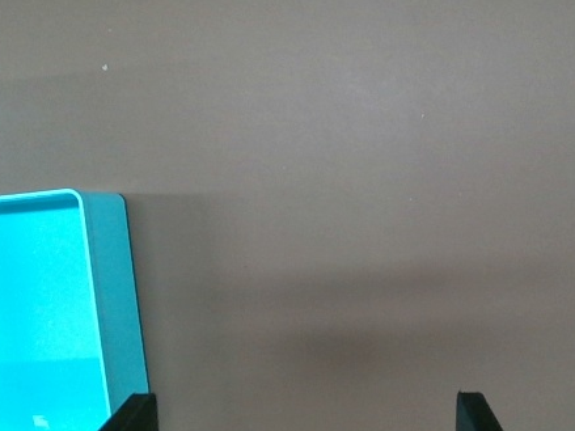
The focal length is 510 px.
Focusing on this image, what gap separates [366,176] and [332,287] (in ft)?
0.436

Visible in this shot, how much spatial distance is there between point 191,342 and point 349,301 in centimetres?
19.4

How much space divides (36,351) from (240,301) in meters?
0.261

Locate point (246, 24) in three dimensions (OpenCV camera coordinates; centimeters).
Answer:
(-4.4, -21.2, 56.6)

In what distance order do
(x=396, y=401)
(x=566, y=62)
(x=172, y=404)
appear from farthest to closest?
(x=172, y=404) → (x=396, y=401) → (x=566, y=62)

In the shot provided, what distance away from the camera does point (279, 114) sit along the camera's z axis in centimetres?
57.0

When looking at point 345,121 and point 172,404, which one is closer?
point 345,121

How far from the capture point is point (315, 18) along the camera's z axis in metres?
0.552

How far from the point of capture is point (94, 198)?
0.544m

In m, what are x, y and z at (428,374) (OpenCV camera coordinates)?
(0.163, 0.183, 0.573)

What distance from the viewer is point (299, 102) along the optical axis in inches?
22.25

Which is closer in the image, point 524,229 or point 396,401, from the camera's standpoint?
point 524,229

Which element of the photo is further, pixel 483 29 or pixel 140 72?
pixel 140 72

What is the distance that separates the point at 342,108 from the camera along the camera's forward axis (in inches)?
21.95

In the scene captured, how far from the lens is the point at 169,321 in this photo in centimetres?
61.9

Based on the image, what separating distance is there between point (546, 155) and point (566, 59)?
0.340ft

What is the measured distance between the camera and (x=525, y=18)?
51.4cm

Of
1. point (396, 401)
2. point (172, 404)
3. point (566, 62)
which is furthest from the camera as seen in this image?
point (172, 404)

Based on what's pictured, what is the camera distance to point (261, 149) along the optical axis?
57.8 centimetres

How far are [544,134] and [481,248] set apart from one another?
0.465 feet

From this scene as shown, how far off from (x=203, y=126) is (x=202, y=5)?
0.133 meters

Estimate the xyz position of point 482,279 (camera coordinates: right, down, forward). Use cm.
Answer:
(21.9, 7.2, 55.1)

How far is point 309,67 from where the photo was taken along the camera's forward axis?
55.9cm
